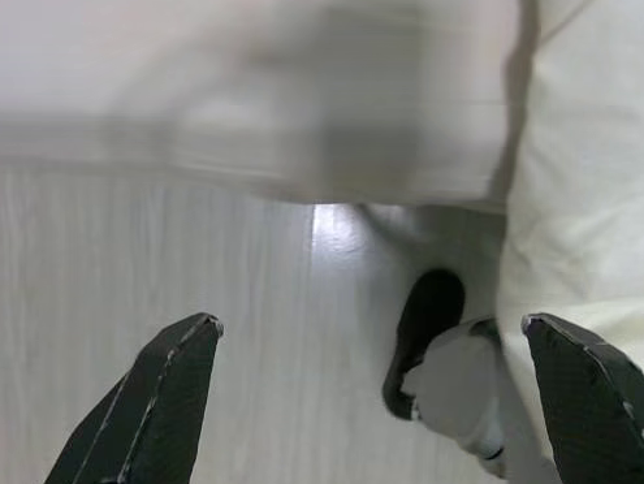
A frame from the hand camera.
### Depth reading at the point at (51, 251) in centimeters?
68.6 centimeters

### the depth at the point at (151, 81) in centimeters?
19.4 centimeters

### How long would a straight line from the point at (51, 251) to the point at (548, 93) be in centimeters?
66.5 centimeters

### Distance between the point at (253, 280) and the point at (262, 259) please
Give it in centimeters.
2.9 centimeters

### What is the distance between the camera and the point at (608, 436) in centimeters?
7.8 centimeters

### What distance separates the point at (608, 436) from the point at (151, 81) in centimeters?
18.0 centimeters

### What's the camera's distance to the point at (253, 280) in centimeters?
66.0 centimeters

